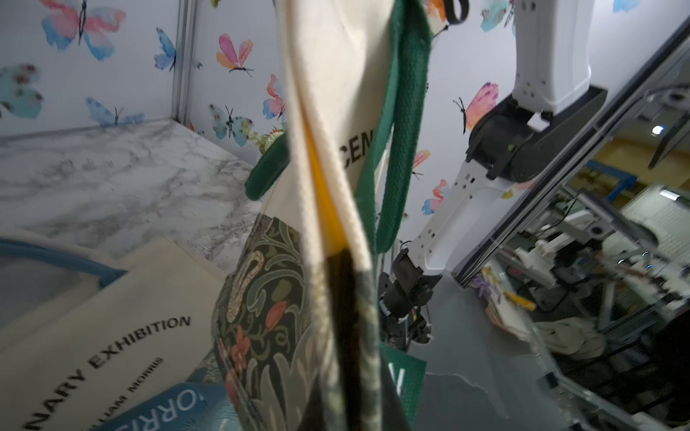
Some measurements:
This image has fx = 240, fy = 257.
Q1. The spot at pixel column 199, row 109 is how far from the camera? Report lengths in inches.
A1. 29.1 inches.

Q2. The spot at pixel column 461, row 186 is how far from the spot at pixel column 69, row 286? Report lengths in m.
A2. 0.540 metres.

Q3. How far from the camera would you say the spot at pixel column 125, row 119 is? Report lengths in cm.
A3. 61.5 centimetres.

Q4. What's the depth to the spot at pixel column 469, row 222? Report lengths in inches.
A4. 14.4 inches.

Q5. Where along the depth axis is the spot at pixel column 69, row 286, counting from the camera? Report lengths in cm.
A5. 30.5 centimetres.

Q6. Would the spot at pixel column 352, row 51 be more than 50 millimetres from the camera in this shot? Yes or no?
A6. Yes.

